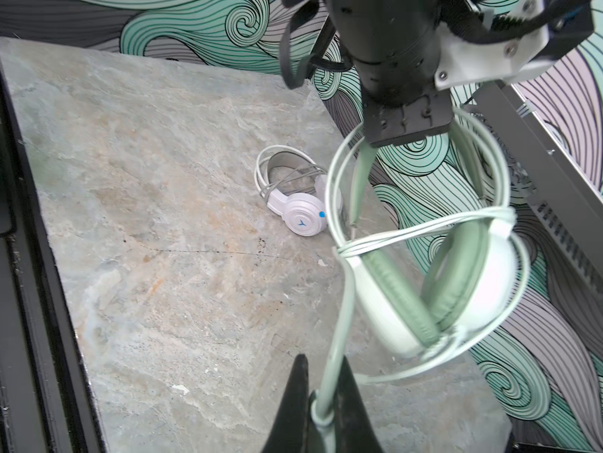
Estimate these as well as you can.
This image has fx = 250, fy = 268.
Q1. how far between the pale mint green headphones near [437, 282] and the white headphones near [302, 217]
In centimeters, please. Roughly is fine. Leave out the unit.
A1. 32

Q2. How far does the white headphones near [302, 217] lie from the point of view of this shot in centimeters? Roughly is fine. Leave out the unit.
A2. 51

Q3. What distance separates the pale mint green headphones near [437, 282] from the camera in centimeters? Roughly is fine. Leave out the unit.
A3. 22

